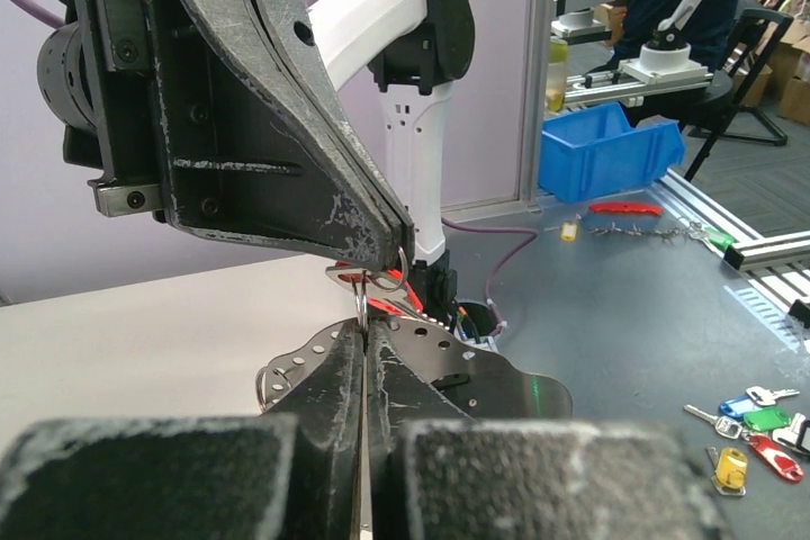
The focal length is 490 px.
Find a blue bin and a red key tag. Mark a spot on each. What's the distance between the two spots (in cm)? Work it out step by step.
Blue bin: at (605, 158), depth: about 82.9 cm
Red key tag: at (764, 447), depth: about 48.2 cm
Offset across the image: about 37.3 cm
Depth offset = 82.9 - 48.2 = 34.7 cm
Straight-line distance = sqrt(offset across the image^2 + depth offset^2) = sqrt(37.3^2 + 34.7^2) = 50.9 cm
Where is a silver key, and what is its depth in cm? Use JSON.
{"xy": [728, 428], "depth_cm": 50.3}
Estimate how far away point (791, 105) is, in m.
2.815
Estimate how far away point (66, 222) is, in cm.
84.2
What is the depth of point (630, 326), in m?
0.633
